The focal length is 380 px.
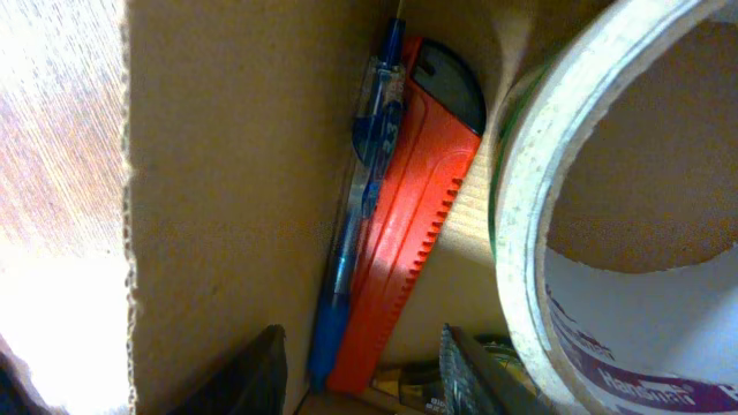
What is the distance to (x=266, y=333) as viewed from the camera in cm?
8.5

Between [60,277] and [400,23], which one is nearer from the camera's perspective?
[400,23]

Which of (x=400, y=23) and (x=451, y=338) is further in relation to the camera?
(x=400, y=23)

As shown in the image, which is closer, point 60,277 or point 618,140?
point 618,140

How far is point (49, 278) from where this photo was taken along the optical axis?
218mm

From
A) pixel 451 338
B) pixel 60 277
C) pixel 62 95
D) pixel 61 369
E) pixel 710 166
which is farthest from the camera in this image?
pixel 61 369

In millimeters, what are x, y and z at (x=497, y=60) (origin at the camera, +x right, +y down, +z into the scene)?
(42, -47, 119)

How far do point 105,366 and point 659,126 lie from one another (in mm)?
301

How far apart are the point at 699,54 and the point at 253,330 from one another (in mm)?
143

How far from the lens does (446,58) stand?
4.74 inches

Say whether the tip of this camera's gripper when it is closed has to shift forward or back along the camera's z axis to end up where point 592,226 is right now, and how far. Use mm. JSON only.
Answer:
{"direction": "forward", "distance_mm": 30}

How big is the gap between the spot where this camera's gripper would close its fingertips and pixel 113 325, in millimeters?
192

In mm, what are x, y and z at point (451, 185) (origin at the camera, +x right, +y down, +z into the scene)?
(29, -7, 129)

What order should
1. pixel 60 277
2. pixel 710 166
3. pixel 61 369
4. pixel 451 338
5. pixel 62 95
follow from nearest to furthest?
pixel 451 338 → pixel 710 166 → pixel 62 95 → pixel 60 277 → pixel 61 369

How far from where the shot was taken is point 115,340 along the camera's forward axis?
218 millimetres

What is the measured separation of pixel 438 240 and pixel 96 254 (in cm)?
18.3

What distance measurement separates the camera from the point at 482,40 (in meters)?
0.119

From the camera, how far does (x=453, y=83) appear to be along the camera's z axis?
0.121 meters

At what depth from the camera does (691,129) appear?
109mm

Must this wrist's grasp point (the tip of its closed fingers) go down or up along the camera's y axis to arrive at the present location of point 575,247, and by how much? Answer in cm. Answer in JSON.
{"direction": "up", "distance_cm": 2.1}

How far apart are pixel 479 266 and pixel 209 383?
0.346 ft

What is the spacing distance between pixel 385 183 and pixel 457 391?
0.237 feet

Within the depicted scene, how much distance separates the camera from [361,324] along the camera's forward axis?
15.6cm

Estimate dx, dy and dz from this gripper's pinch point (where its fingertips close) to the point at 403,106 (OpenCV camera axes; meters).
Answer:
(0.013, -0.068, 0.029)

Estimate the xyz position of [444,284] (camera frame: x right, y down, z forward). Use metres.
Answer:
(0.031, 0.031, 0.149)

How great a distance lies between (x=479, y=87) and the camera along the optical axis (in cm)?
12.2

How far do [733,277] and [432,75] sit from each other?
11.3 cm
